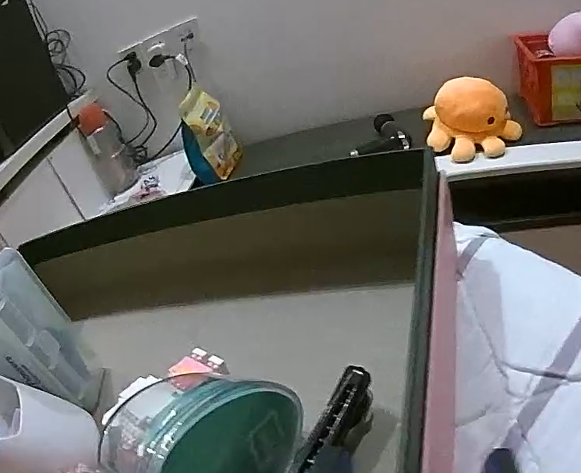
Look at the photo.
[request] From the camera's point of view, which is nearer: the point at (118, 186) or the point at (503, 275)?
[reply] The point at (503, 275), by the look of it.
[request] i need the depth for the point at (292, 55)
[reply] Maybe 116.0 centimetres.
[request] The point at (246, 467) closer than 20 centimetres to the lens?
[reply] yes
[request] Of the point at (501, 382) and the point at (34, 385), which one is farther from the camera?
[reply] It would be the point at (34, 385).
